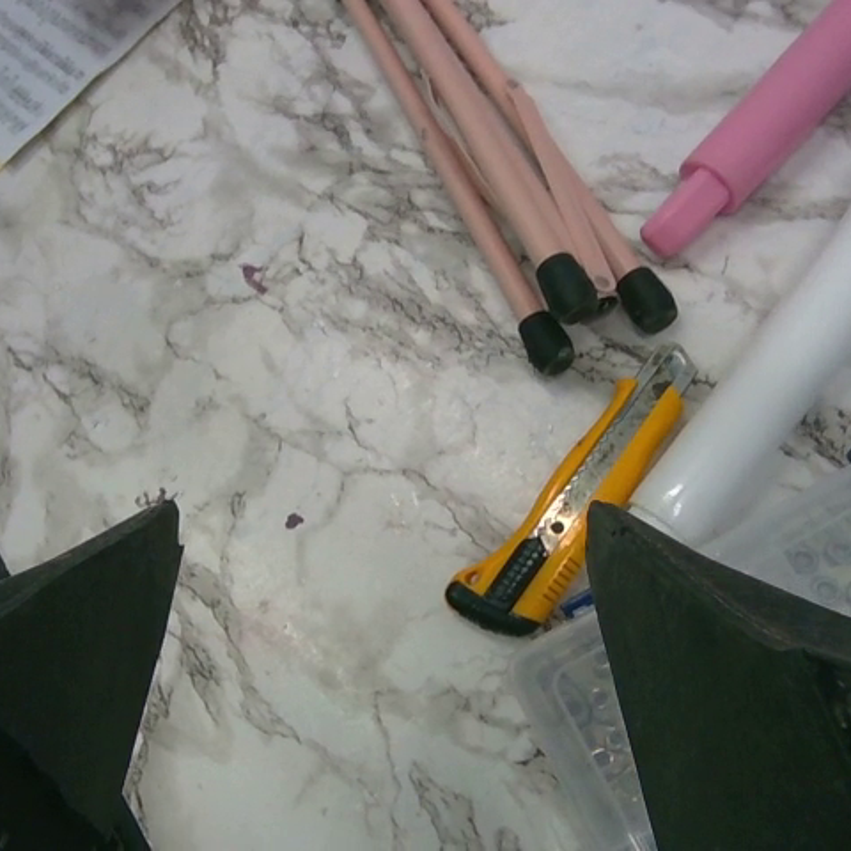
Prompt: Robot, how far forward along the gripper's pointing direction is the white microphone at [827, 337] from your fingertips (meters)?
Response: 0.110m

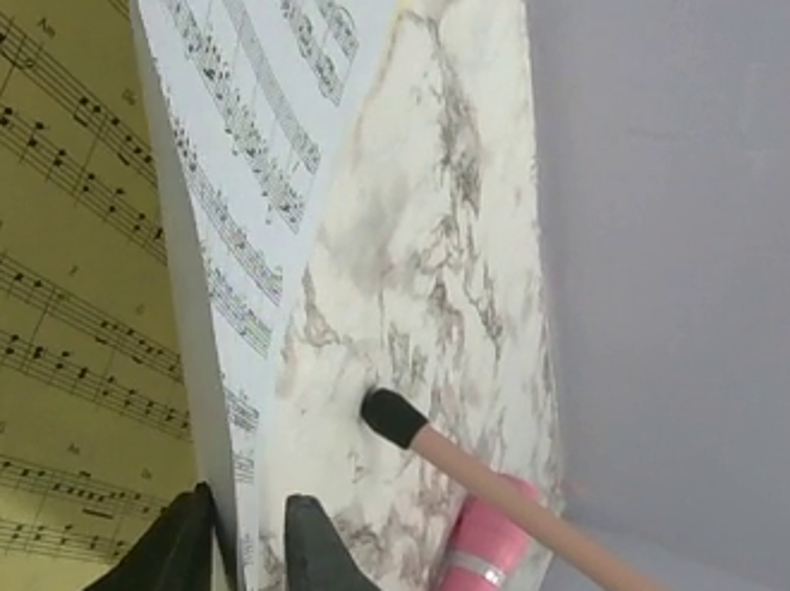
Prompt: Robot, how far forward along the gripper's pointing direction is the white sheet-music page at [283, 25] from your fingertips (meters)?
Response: 0.175m

